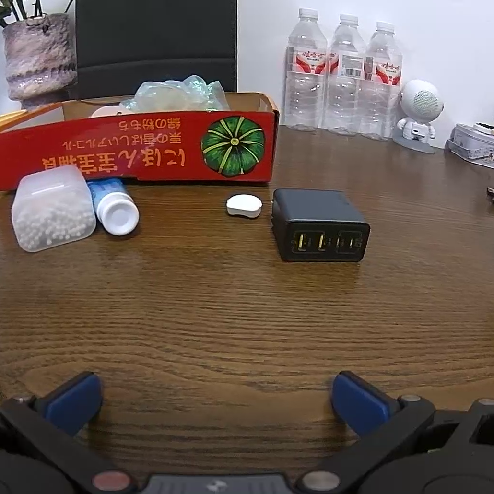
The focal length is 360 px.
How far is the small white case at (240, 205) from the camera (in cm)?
29.0
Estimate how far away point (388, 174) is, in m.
0.397
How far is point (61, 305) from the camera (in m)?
0.201
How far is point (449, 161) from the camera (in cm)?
48.9
